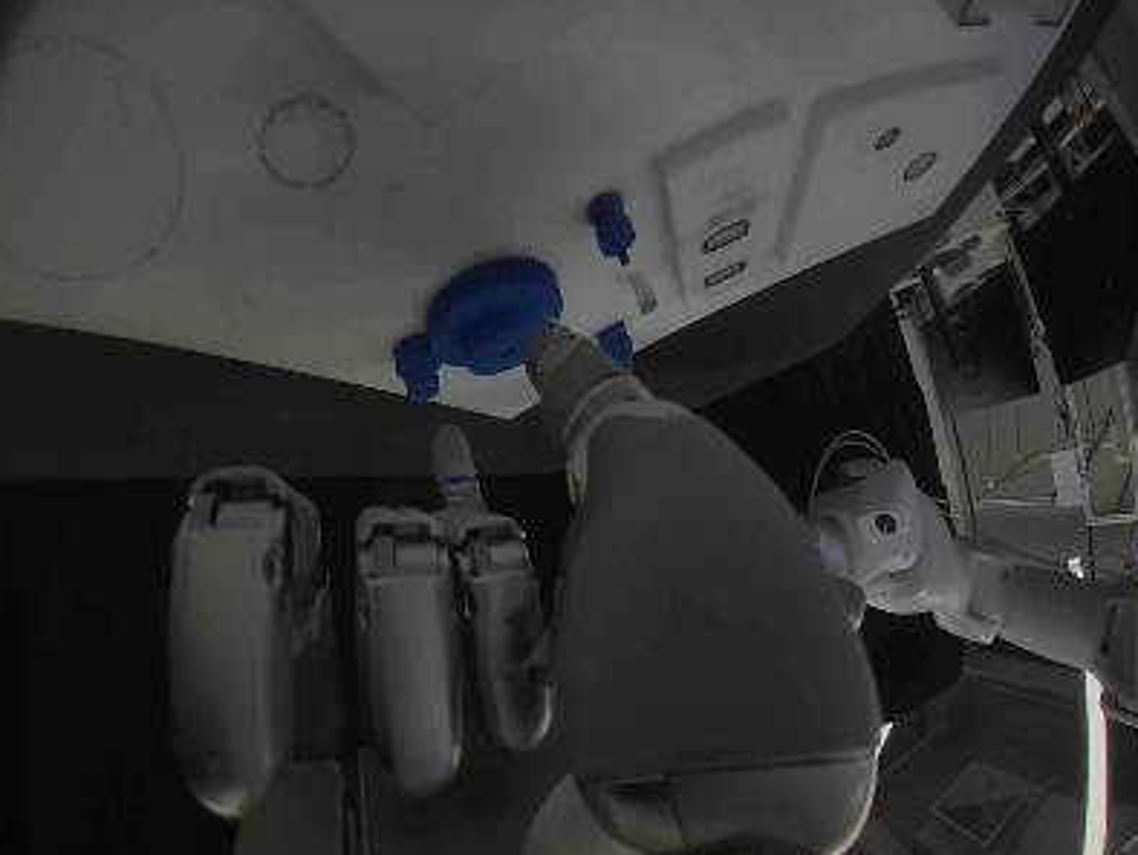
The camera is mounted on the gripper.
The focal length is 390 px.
How wide should I open the fingers to get around the small blue gear at <480, 322>?
a: 267 millimetres
b: 58 millimetres
c: 125 millimetres
b: 58 millimetres
From where this photo was taken, how far away is the small blue gear at <480, 322>?
a: 521 millimetres
b: 154 millimetres
c: 283 millimetres
b: 154 millimetres
